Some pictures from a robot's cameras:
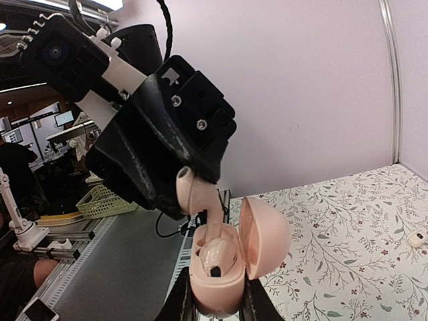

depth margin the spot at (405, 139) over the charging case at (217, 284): 24.2 inches
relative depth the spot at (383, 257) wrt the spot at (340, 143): -15.4 inches
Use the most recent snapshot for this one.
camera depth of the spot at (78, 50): 4.2 inches
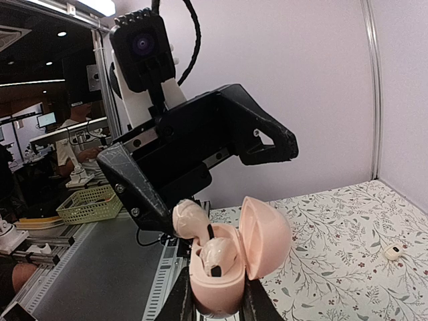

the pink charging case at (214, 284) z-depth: 2.7 inches
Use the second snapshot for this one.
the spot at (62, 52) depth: 133.9 inches
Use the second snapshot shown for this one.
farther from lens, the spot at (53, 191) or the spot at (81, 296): the spot at (53, 191)
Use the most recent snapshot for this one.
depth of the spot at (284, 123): 31.0 inches
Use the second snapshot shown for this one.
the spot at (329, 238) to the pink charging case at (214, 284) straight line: 23.8 inches
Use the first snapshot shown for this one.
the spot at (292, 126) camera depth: 30.2 inches
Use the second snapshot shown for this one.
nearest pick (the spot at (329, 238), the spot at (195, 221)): the spot at (195, 221)
